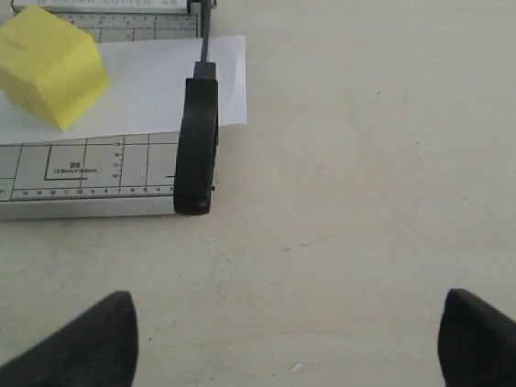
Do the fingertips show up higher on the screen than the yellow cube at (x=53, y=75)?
No.

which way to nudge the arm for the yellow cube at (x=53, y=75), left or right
I'd say left.

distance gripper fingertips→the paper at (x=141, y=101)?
approx 33.5 centimeters

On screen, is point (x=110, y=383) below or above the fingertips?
Point (x=110, y=383) appears below the fingertips in the photo.

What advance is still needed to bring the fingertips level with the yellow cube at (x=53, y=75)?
Still 25.2 centimeters.

